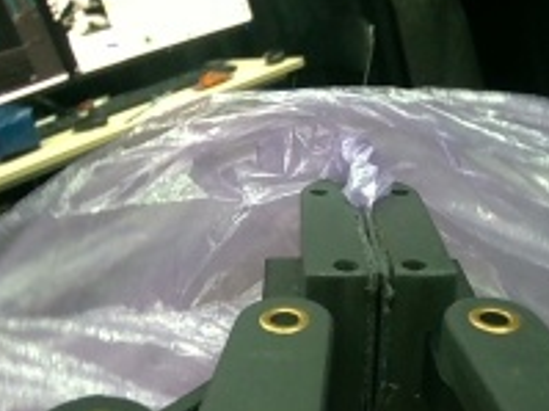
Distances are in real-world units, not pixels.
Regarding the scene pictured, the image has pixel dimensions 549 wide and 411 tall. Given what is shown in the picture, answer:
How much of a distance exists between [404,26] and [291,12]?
99.9 cm

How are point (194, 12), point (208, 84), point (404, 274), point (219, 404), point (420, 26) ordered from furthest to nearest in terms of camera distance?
point (194, 12) → point (208, 84) → point (420, 26) → point (404, 274) → point (219, 404)

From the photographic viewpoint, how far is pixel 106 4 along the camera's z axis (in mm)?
1825

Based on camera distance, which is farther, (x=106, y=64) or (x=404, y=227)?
(x=106, y=64)

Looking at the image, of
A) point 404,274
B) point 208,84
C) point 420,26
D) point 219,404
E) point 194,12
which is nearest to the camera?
point 219,404

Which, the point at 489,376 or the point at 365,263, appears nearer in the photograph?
the point at 489,376

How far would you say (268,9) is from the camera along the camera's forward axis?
2251 millimetres

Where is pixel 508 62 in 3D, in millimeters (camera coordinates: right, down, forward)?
(549, -335, 1374)

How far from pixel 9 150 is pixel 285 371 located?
1.526 m

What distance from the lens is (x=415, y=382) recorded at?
0.088 m

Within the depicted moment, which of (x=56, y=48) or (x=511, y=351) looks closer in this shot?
(x=511, y=351)

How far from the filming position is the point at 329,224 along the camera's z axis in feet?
0.336

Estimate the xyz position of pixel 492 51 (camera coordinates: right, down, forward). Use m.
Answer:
(0.514, -0.363, 1.386)

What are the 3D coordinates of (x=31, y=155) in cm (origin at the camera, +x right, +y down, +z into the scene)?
(-57.6, -11.7, 146.4)

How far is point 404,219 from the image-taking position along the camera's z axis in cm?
10.5

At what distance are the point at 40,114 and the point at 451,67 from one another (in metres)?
1.153

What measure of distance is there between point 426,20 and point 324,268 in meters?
1.372

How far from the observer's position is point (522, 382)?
0.063 m

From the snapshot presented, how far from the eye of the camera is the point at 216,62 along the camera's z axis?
205.6 centimetres

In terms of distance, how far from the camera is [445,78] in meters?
1.398

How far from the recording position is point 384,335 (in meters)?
0.087

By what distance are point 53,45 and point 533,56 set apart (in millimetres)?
1308

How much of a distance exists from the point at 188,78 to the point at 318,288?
1.807m
